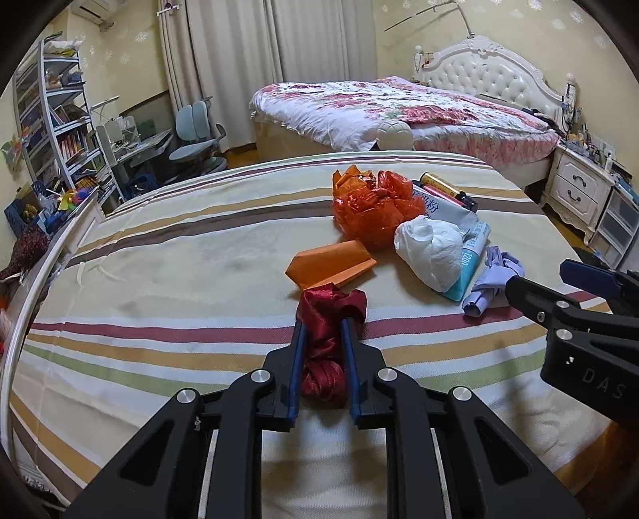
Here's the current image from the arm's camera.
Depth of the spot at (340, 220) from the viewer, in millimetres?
190 mm.
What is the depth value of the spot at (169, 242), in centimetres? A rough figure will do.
24 cm.
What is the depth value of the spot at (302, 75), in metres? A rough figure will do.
2.17 m.
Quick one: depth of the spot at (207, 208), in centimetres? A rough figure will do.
29 cm.
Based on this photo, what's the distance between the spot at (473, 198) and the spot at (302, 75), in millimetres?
2910 mm.
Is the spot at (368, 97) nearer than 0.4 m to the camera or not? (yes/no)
No.
